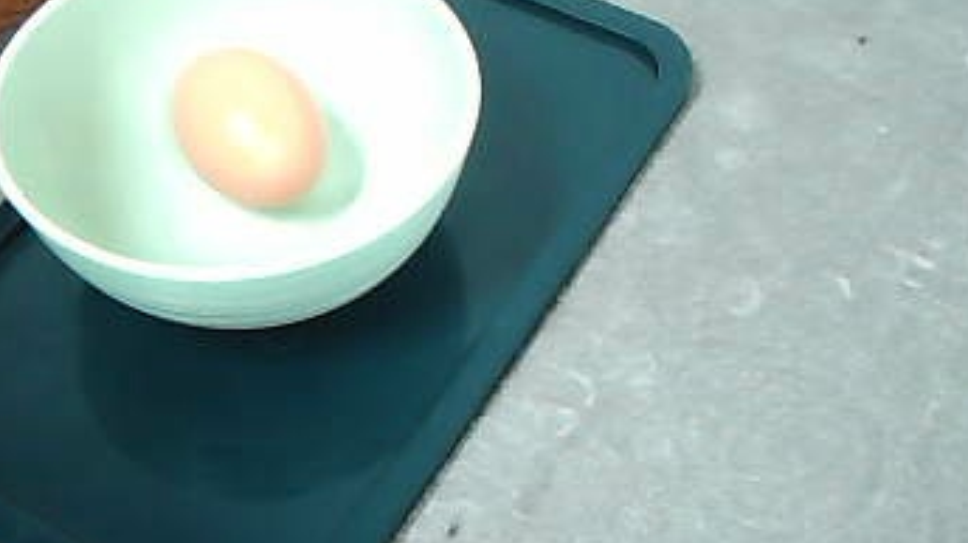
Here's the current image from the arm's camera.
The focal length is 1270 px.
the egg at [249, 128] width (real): 54 mm
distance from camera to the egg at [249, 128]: 385 mm
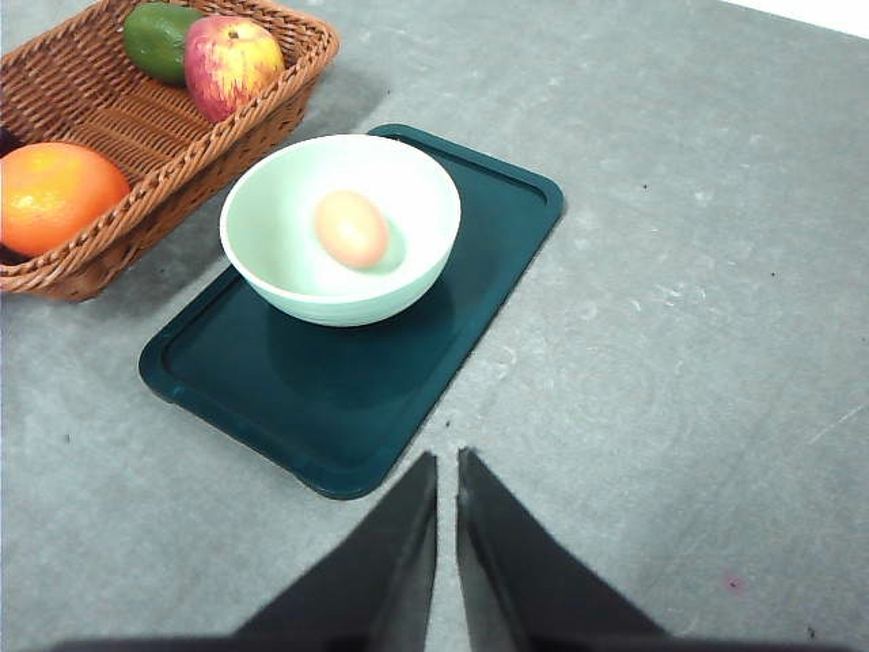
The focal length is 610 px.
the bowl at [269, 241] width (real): 127 mm
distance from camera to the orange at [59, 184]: 355 mm
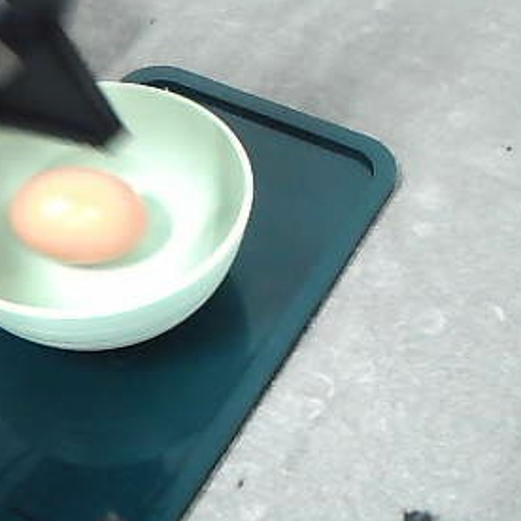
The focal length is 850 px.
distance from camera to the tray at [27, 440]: 346 mm
